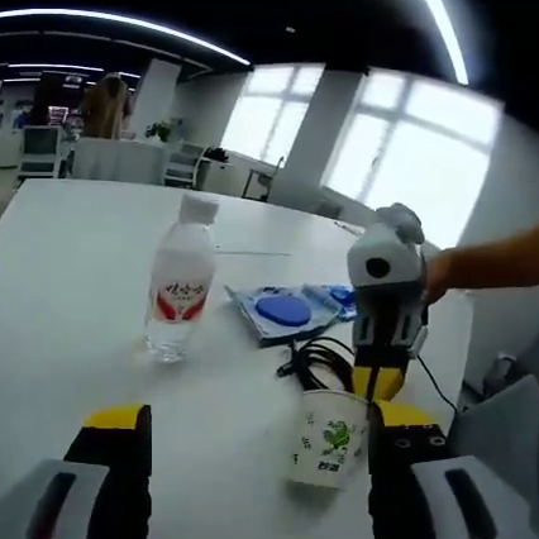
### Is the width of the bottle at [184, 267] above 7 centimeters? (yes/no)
No.

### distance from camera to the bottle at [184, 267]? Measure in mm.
219 millimeters.

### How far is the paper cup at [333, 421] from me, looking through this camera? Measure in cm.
18.8 centimeters.

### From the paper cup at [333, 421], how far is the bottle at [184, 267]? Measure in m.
0.177 meters.

